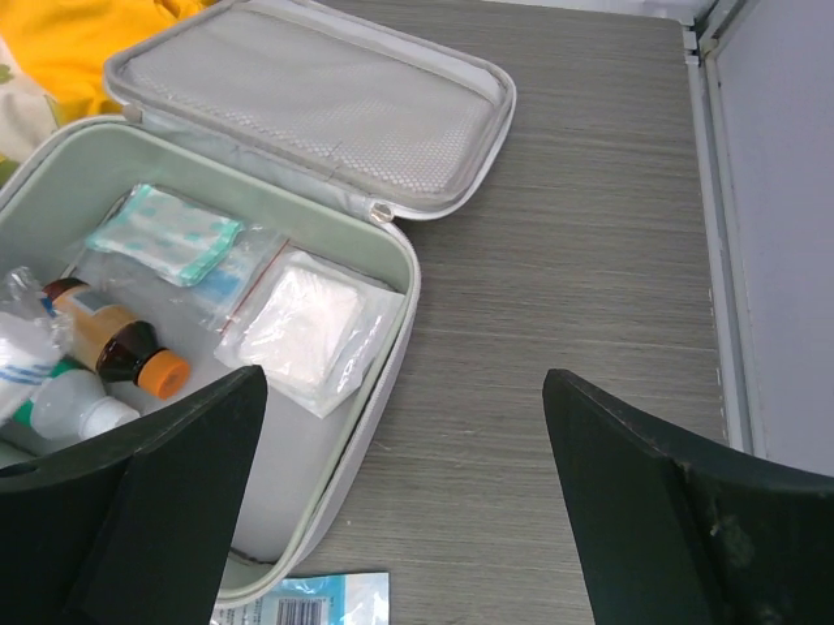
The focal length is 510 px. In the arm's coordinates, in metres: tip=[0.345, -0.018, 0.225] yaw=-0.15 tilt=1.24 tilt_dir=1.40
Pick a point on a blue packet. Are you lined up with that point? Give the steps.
Blue packet: pixel (334, 599)
Spot straight below the gripper: (392, 455)
Error right in the picture ≈ -0.035 m
Error up in the picture ≈ -0.086 m
Picture right, in the arm's axes = (cos(yaw), sin(yaw)) = (cos(-0.15), sin(-0.15)) = (0.989, -0.149)
Picture up, in the arm's axes = (-sin(yaw), cos(yaw)) = (0.149, 0.989)
Move = error right * picture right + error up * picture up = -0.035 * (0.989, -0.149) + (-0.086) * (0.149, 0.989) = (-0.047, -0.080) m
New position = tip + move = (0.345, -0.018) + (-0.047, -0.080) = (0.298, -0.098) m
Length of the move = sqrt((-0.047)^2 + (-0.080)^2) = 0.093 m
Lined up (within 0.02 m)? 0.093 >= 0.02, so no
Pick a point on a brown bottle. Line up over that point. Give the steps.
Brown bottle: pixel (114, 344)
Spot straight below the gripper: (392, 455)
Error right in the picture ≈ -0.173 m
Error up in the picture ≈ 0.061 m
Picture right, in the arm's axes = (cos(yaw), sin(yaw)) = (cos(-0.15), sin(-0.15)) = (0.989, -0.149)
Picture up, in the arm's axes = (-sin(yaw), cos(yaw)) = (0.149, 0.989)
Move = error right * picture right + error up * picture up = -0.173 * (0.989, -0.149) + 0.061 * (0.149, 0.989) = (-0.162, 0.086) m
New position = tip + move = (0.345, -0.018) + (-0.162, 0.086) = (0.183, 0.068) m
Length of the move = sqrt((-0.162)^2 + 0.086^2) = 0.183 m
Already lined up (within 0.02 m)? 0.183 >= 0.02, so no
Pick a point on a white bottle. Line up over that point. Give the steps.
White bottle: pixel (71, 406)
Spot straight below the gripper: (392, 455)
Error right in the picture ≈ -0.194 m
Error up in the picture ≈ 0.022 m
Picture right, in the arm's axes = (cos(yaw), sin(yaw)) = (cos(-0.15), sin(-0.15)) = (0.989, -0.149)
Picture up, in the arm's axes = (-sin(yaw), cos(yaw)) = (0.149, 0.989)
Move = error right * picture right + error up * picture up = -0.194 * (0.989, -0.149) + 0.022 * (0.149, 0.989) = (-0.189, 0.051) m
New position = tip + move = (0.345, -0.018) + (-0.189, 0.051) = (0.156, 0.033) m
Length of the move = sqrt((-0.189)^2 + 0.051^2) = 0.196 m
Already lined up (within 0.02 m)? 0.196 >= 0.02, so no
